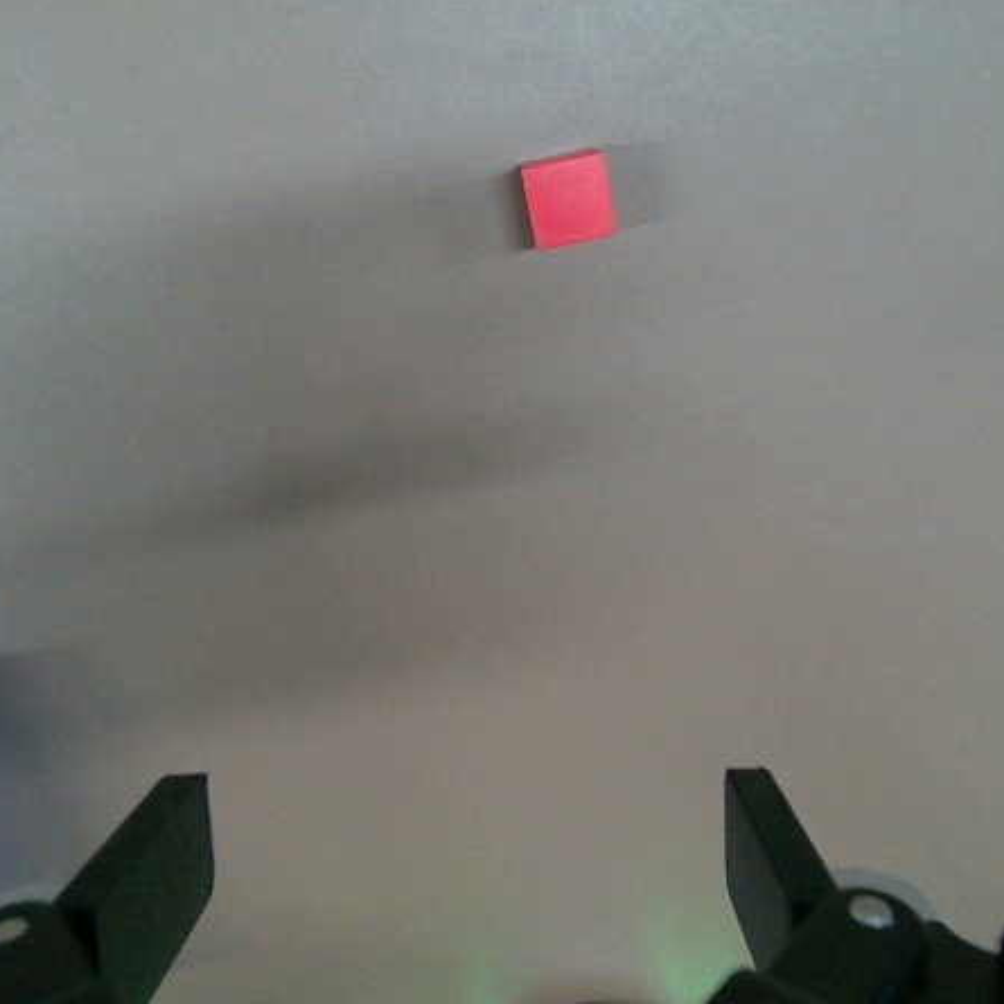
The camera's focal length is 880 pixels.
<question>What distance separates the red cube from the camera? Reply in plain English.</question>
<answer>I'd say 37.6 cm.</answer>
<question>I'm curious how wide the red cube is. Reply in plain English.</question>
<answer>3.4 cm wide.</answer>
